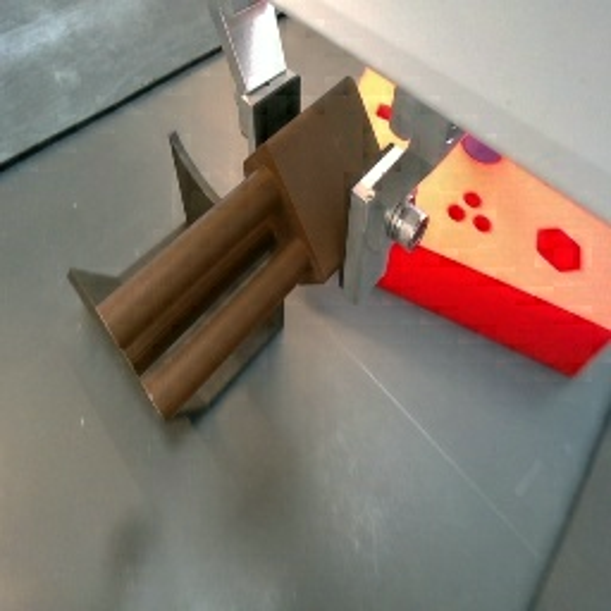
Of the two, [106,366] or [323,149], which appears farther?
[106,366]

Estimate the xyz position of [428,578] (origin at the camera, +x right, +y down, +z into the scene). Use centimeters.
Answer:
(7.9, 12.4, 22.3)

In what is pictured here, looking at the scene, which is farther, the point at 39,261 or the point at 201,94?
the point at 201,94

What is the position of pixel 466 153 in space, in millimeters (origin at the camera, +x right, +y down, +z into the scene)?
(147, -100, 324)

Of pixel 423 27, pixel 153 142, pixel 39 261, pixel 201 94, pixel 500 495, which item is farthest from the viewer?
pixel 201 94

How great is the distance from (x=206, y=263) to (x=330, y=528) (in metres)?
0.173

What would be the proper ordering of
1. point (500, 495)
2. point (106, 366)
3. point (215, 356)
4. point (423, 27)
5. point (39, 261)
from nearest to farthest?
point (423, 27)
point (215, 356)
point (500, 495)
point (106, 366)
point (39, 261)

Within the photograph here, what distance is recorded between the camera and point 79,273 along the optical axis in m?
0.271

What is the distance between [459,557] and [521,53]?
233 mm

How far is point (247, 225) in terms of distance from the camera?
11.8 cm

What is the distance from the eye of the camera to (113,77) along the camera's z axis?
0.407m

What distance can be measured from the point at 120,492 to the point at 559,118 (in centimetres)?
26.4

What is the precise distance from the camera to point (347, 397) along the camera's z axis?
10.76 inches

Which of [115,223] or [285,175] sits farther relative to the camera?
[115,223]

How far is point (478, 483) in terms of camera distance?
249 millimetres

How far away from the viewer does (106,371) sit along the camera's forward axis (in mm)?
275

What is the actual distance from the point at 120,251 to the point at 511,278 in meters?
0.315

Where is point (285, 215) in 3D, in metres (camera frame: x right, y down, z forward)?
(-0.004, -0.023, 0.125)

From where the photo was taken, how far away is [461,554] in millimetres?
230

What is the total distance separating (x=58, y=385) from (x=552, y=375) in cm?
37.3

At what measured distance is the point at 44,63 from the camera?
0.375 metres

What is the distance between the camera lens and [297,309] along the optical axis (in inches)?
12.03

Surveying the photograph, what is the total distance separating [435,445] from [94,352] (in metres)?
0.257
